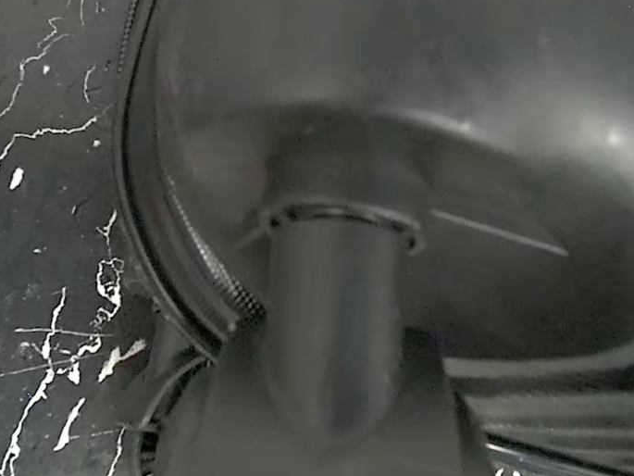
Operator: Which of these two is further from the camera: point (564, 63), point (32, 138)? Tell me briefly.
Robot: Point (32, 138) is deeper.
Operator: Guess how far point (47, 158) is from the lens. Report lengths in inches. Roughly is fine. Tell me briefly.
Robot: About 10 in from the camera.
Operator: the depth at point (62, 231)? Report lengths in inches. Roughly is fine. Tell me briefly.
Robot: I'd say 10 in.
Operator: Find the depth of point (37, 269). Report lengths in inches. Roughly is fine. Tell me briefly.
Robot: It's about 10 in away.
Operator: Find the real distance, not the image one, between point (32, 138) and point (37, 269). Report lengths in inches. Roughly is fine. Tell me briefly.
Robot: Close to 2 in.
